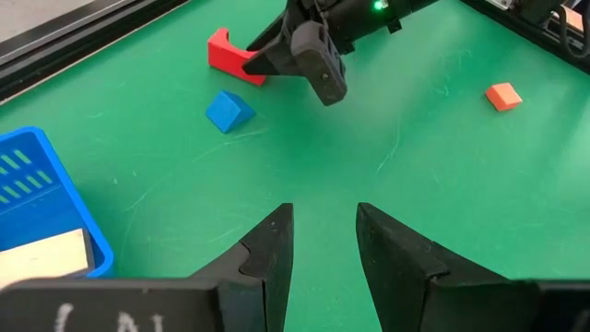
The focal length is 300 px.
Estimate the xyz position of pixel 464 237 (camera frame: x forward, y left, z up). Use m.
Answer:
(0.280, -0.158, -0.064)

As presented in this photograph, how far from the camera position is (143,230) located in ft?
0.752

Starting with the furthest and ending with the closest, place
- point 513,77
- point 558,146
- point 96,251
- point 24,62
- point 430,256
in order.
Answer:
point 513,77 → point 558,146 → point 24,62 → point 96,251 → point 430,256

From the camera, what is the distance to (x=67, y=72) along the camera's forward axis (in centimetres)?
27.9

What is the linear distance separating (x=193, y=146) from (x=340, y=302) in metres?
0.183

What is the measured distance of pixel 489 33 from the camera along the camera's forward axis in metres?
0.449

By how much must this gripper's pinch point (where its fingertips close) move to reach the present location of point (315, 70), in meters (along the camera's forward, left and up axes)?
(0.097, -0.003, 0.088)

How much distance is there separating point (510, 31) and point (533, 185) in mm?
279

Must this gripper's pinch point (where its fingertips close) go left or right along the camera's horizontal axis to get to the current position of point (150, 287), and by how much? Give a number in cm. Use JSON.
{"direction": "left", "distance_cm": 2.7}

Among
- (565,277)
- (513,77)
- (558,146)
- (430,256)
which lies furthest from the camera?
(513,77)

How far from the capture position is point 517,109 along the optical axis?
380 mm

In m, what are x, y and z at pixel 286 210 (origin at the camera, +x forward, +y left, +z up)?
(0.098, 0.004, -0.014)

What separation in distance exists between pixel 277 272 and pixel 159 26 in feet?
1.140

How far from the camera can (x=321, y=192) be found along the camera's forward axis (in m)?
0.273

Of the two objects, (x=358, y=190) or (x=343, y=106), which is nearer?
(x=358, y=190)

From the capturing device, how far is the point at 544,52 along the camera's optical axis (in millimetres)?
453

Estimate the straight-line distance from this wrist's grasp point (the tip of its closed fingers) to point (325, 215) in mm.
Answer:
157

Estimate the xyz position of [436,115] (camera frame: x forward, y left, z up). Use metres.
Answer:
(0.347, -0.162, 0.063)

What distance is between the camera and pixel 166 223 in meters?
0.235

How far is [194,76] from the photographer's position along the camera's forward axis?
12.04 inches

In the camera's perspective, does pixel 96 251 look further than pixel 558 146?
No

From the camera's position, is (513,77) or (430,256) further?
(513,77)

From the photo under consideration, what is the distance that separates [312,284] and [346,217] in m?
0.066

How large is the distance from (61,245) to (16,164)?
66 mm

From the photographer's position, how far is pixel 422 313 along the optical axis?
2.39 inches

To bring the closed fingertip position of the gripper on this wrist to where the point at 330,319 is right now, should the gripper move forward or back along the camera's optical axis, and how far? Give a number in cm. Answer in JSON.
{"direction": "forward", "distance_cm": 11.6}

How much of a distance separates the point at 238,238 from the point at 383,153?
0.167m
